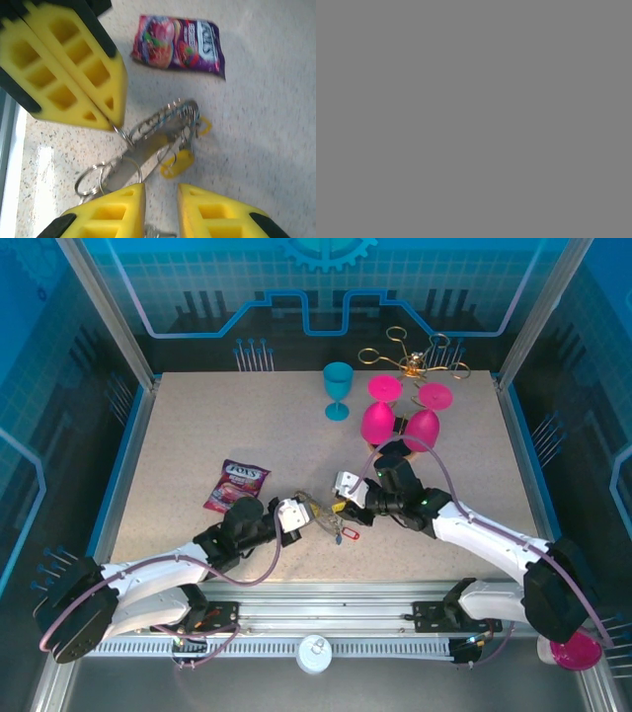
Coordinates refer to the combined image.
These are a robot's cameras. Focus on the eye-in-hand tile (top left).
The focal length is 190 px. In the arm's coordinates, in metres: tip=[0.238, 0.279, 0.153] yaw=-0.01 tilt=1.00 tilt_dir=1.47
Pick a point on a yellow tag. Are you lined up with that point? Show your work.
Yellow tag: pixel (178, 164)
Going straight down, the gripper lands at: (144, 217)
Error right in the picture ≈ 0.040 m
Error up in the picture ≈ 0.061 m
Picture right, in the arm's axes = (cos(yaw), sin(yaw)) = (cos(-0.01), sin(-0.01)) = (1.000, -0.010)
Picture up, in the arm's axes = (-sin(yaw), cos(yaw)) = (0.010, 1.000)
Move = error right × picture right + error up × picture up = 0.040 × (1.000, -0.010) + 0.061 × (0.010, 1.000) = (0.041, 0.061) m
Target = tip + move = (0.238, 0.279) + (0.041, 0.061) = (0.279, 0.340) m
Distance to move = √(0.041² + 0.061²) = 0.073 m
Lined up (within 0.02 m)? 0.073 ≥ 0.02, so no
